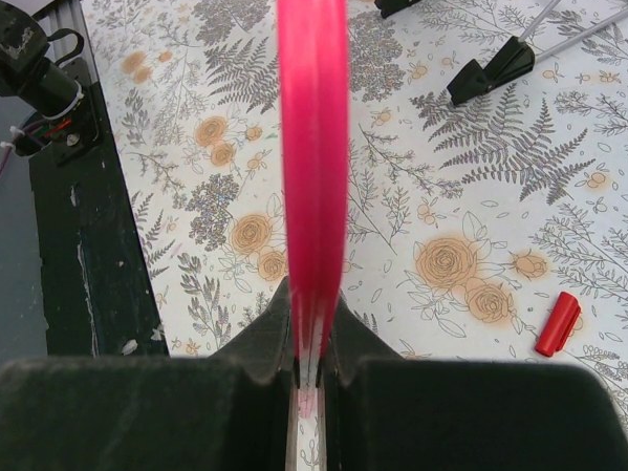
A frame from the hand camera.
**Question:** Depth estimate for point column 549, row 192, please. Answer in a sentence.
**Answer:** It's about 30.0 centimeters away.

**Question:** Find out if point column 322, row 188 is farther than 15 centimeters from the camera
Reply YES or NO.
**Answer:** NO

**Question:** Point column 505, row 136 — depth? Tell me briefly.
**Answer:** 33.1 centimeters, roughly.

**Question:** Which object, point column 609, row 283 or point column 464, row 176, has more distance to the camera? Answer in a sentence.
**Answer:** Point column 464, row 176 is farther.

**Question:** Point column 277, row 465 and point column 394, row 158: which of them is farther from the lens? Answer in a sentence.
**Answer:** Point column 394, row 158 is further.

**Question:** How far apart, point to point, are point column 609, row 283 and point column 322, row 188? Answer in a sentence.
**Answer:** I'd say 27.9 centimeters.

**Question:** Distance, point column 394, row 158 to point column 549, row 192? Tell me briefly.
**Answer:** Best guess: 12.3 centimeters.

